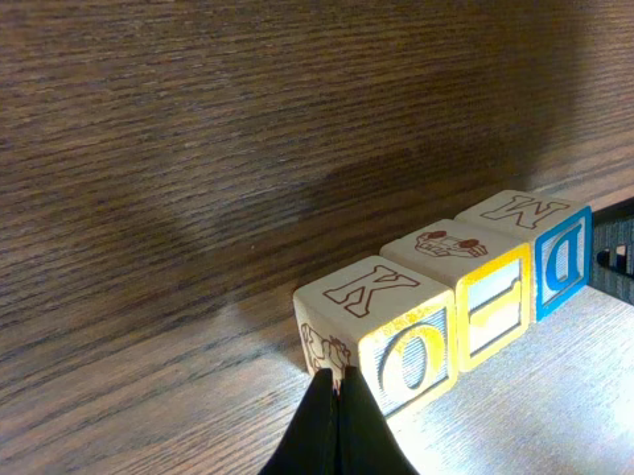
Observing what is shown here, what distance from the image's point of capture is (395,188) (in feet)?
0.415

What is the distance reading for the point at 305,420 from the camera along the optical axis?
6.9 cm

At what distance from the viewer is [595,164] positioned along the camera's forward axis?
0.180 meters

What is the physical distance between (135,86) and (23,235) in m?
0.036

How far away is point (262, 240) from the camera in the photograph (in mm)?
109

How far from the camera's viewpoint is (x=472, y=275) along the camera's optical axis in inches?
4.06

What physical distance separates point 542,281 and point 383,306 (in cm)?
5.5

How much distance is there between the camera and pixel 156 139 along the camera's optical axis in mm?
91

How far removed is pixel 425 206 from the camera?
0.134 m

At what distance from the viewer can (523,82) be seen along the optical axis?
0.145 m

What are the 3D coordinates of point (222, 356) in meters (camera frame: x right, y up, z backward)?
(-0.024, -0.031, -0.111)

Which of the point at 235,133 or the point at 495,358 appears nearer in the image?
the point at 235,133

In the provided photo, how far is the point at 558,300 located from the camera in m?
0.128

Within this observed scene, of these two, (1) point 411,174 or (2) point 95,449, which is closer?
(2) point 95,449

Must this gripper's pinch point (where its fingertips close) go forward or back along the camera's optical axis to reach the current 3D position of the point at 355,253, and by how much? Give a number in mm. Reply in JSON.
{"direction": "forward", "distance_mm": 30}

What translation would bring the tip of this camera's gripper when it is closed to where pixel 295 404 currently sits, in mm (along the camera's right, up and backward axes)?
(-11, -15, -32)

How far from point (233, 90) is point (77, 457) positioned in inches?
3.52

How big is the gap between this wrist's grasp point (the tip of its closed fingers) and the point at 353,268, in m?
0.036

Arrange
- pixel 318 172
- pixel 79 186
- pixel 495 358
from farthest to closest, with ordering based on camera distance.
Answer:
pixel 495 358 > pixel 318 172 > pixel 79 186

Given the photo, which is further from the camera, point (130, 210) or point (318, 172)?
point (318, 172)

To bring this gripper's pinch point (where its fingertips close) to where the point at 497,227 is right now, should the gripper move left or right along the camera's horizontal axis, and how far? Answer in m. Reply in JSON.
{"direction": "right", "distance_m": 0.050}

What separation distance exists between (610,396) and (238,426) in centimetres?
25.0

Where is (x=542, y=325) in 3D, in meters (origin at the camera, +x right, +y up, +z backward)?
(0.103, -0.040, -0.190)

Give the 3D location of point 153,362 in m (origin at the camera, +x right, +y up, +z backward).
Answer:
(-0.038, -0.029, -0.102)

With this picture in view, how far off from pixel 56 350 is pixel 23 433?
19mm

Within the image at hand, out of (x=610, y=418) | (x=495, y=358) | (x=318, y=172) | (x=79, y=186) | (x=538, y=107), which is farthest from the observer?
(x=610, y=418)

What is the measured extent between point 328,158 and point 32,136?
64 millimetres
